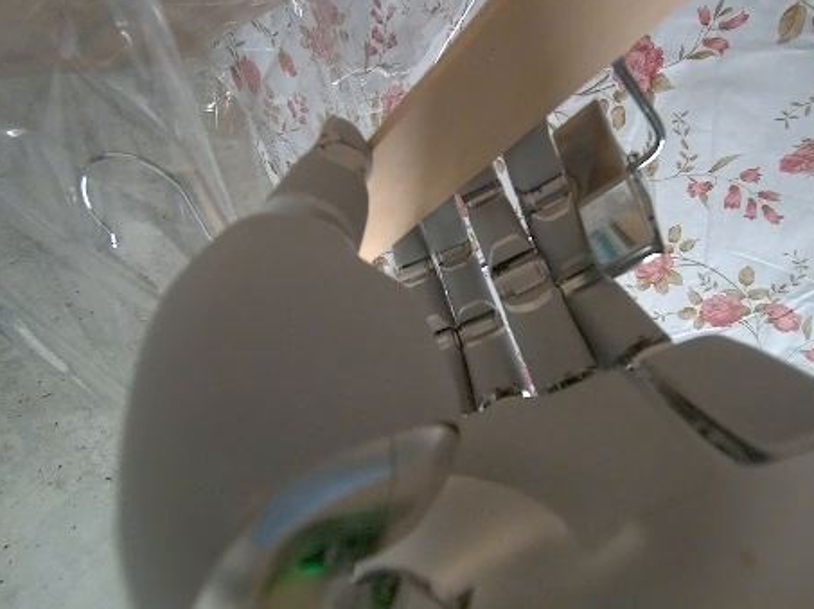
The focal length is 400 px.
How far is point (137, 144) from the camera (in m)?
0.881
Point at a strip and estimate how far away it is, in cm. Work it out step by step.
Pixel: (525, 52)
Opposite edges: (467, 25), (543, 118)
Apparent size = sqrt((543 - 467)**2 + (118 - 25)**2) = 120 px
Physical size ~ 3.1 cm
Distance from the camera = focal length * physical size / apparent size = 400 * 3.1 / 120 = 10.3 cm
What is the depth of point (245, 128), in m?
1.009
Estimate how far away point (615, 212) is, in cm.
11.7
